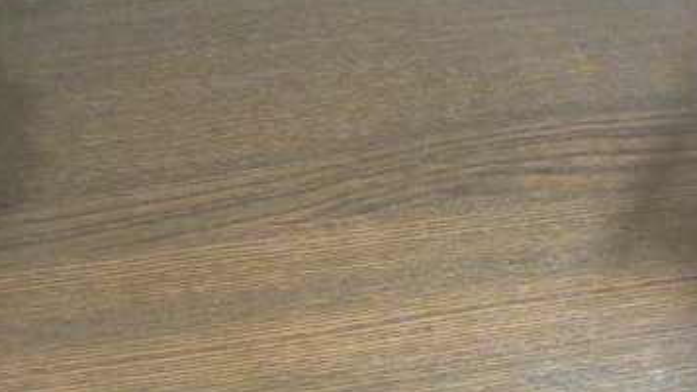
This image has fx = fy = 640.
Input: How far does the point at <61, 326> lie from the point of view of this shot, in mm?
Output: Approx. 297 mm.
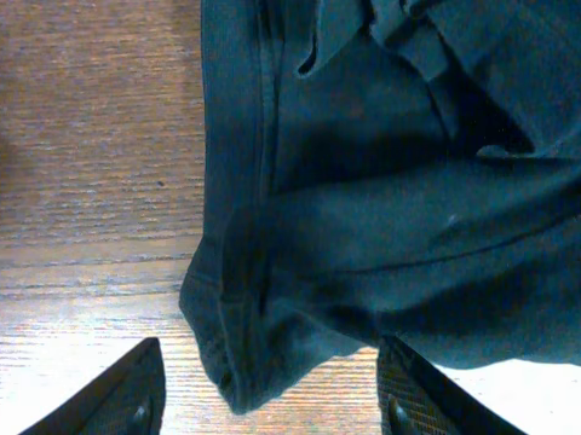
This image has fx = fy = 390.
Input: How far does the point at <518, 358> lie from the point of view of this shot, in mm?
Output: Approx. 133 mm.
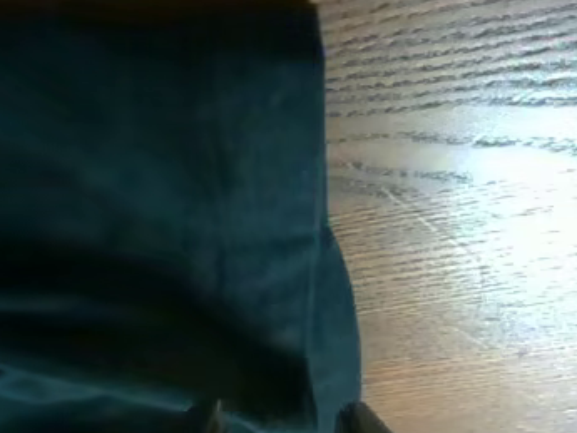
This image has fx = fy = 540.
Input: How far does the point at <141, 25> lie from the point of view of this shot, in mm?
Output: Approx. 113 mm.
